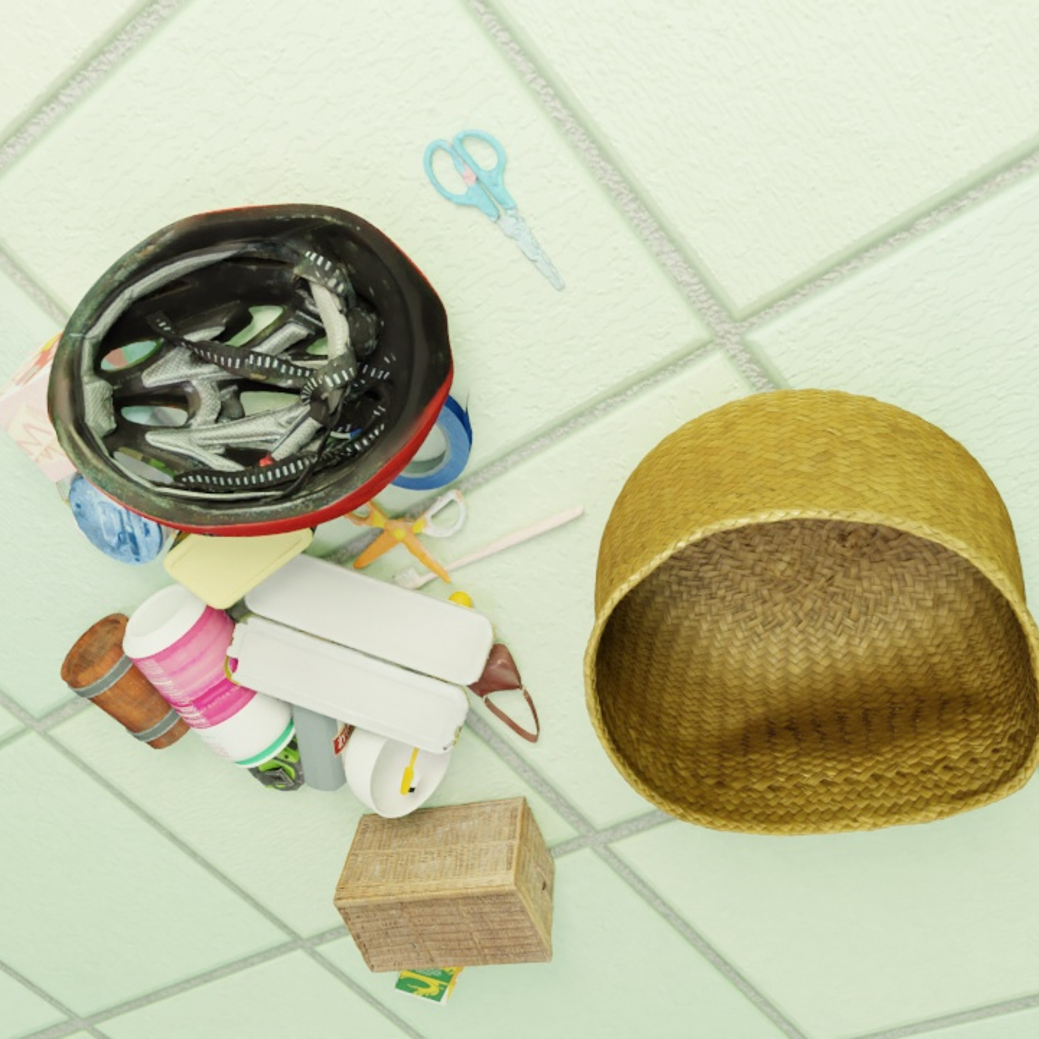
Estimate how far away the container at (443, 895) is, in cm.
127.1
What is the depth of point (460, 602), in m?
1.12
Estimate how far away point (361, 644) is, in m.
1.09
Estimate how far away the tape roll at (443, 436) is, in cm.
100.9
